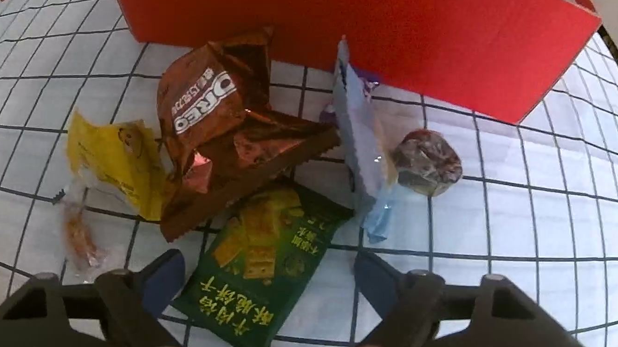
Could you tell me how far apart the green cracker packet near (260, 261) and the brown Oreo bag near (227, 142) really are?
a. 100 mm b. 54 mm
b
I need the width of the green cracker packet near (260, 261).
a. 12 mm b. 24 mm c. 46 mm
c
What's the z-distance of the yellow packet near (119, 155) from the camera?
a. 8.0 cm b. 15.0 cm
b
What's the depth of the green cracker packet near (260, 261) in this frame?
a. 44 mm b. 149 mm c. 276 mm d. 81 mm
b
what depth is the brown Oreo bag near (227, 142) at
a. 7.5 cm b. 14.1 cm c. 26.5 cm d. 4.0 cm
b
